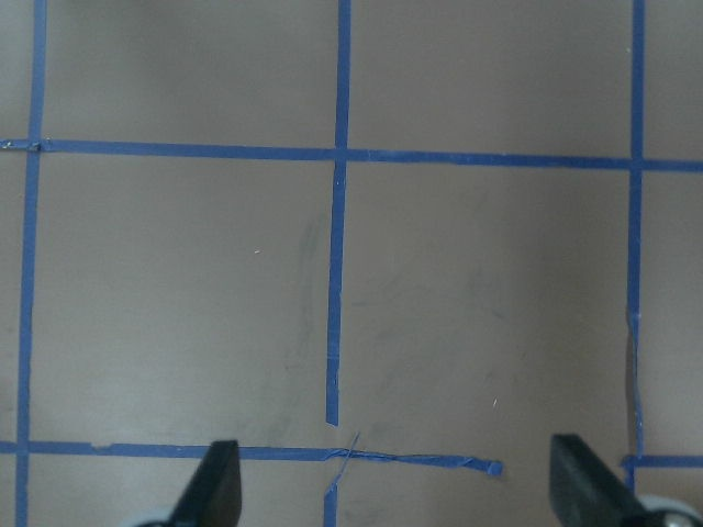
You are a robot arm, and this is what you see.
Q1. Does the gap between the lens and the surface at (292, 316) exceed 10 inches? Yes or no?
A1. Yes.

Q2. Does the gap between the lens and the surface at (42, 49) exceed 7.9 inches? Yes or no?
A2. Yes.

Q3. Does the gap between the lens and the surface at (498, 340) exceed 28 inches? Yes or no?
A3. No.

Q4. Does the gap between the lens and the surface at (466, 113) exceed 27 inches? Yes or no?
A4. No.

Q5. Does the gap between the lens and the surface at (561, 426) exceed 10 inches? Yes or no?
A5. Yes.

